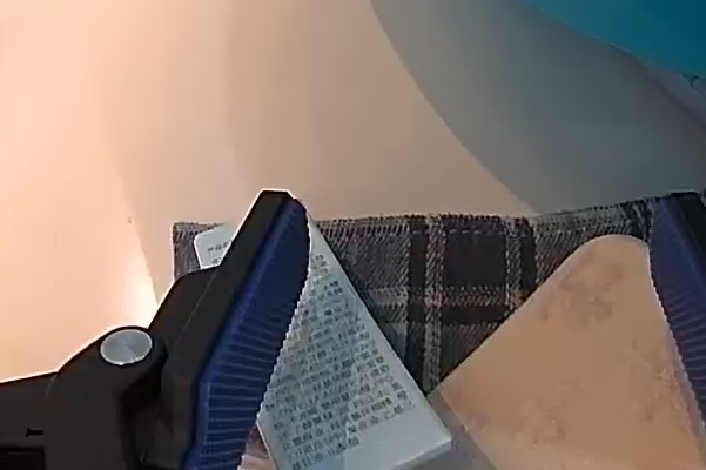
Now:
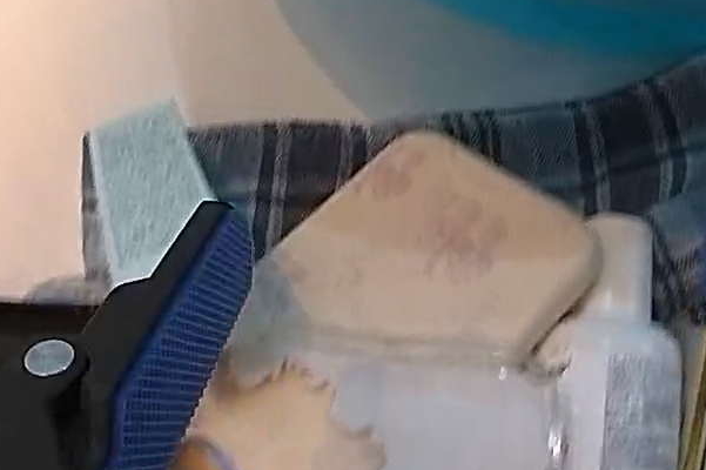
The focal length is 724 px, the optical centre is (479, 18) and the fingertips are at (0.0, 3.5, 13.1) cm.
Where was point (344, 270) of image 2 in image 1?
[539, 416]
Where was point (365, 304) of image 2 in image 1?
[571, 457]
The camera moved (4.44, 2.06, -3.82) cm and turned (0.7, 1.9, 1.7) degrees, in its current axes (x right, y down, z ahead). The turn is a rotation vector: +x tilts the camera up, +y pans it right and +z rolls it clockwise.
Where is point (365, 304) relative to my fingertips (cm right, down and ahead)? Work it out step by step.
Match in image 1: (571, 457)
Lens distortion: too large to triangulate
Depth ≈ 16.2 cm
Right of the camera ≈ -2.7 cm
Down from the camera ≈ 6.9 cm
Offset = (right, down, depth) − fingertips = (-2.7, 6.9, 16.2) − (0.0, 3.5, 13.1) = (-2.7, 3.4, 3.1) cm
Between the fingers? no
